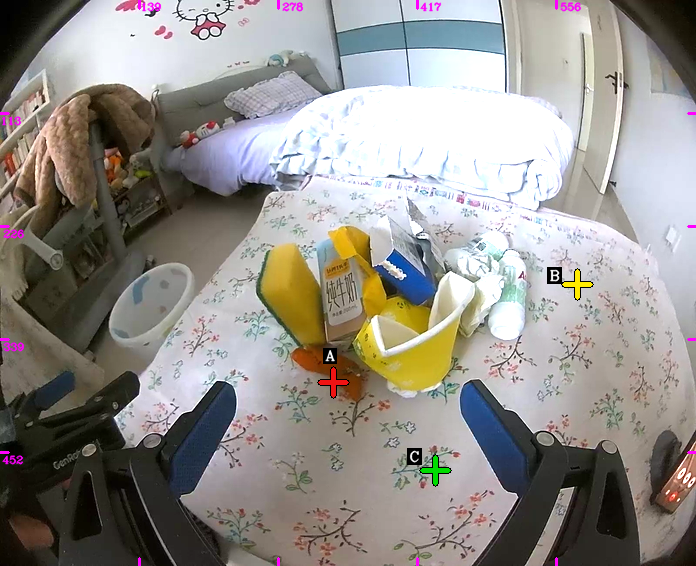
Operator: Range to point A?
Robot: Approx. 233mm.
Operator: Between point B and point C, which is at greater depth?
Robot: Point B.
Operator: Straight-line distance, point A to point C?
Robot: Approx. 116mm.
